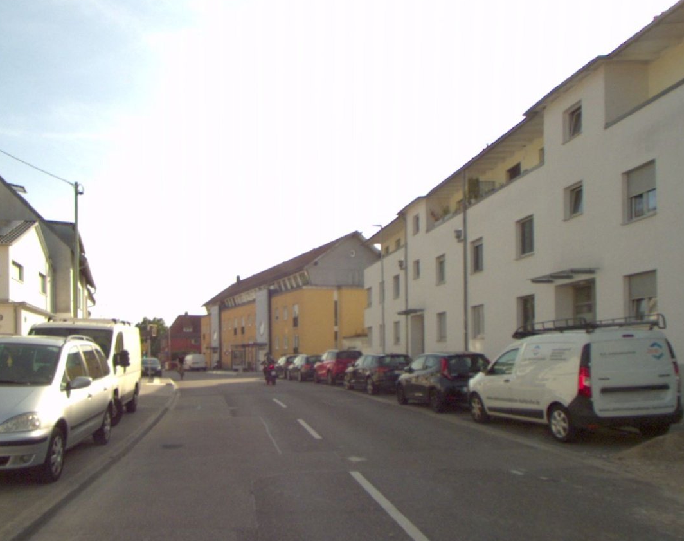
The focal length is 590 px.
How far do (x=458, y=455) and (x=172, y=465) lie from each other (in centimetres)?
440

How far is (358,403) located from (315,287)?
119ft

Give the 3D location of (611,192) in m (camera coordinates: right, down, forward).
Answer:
(7.08, -1.93, 17.96)

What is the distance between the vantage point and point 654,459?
8.32 m

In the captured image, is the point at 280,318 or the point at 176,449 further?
the point at 280,318

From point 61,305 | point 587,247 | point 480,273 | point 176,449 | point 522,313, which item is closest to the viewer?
point 176,449

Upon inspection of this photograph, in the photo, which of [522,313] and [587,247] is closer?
[587,247]

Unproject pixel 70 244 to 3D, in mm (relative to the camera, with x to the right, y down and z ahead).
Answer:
(-14028, -1365, 28575)

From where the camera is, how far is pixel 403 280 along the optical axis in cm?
3484

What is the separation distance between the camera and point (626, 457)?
29.5 feet

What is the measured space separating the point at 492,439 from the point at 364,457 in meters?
3.09

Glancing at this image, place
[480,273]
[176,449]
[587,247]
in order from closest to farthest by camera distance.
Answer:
[176,449] < [587,247] < [480,273]

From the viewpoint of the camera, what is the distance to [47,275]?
26.3 meters

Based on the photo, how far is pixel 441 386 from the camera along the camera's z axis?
1407 centimetres

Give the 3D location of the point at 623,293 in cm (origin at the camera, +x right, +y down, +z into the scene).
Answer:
(725, 78, 1712)

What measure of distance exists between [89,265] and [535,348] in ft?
86.2

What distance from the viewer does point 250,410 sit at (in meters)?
16.0

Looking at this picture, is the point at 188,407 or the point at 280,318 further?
the point at 280,318

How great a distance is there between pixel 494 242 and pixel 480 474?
17494 millimetres

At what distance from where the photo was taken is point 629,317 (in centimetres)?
1698

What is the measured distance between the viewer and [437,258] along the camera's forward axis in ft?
99.1

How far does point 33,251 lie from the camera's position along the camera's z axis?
2375cm

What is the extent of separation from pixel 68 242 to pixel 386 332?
19.8 meters
